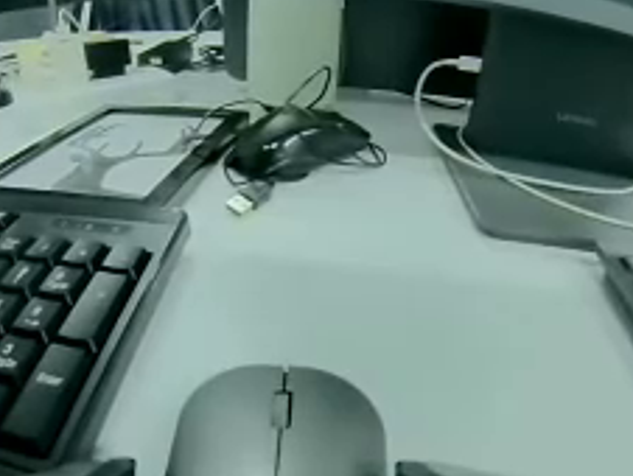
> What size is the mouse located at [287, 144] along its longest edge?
9 cm
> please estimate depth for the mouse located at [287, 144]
28 cm
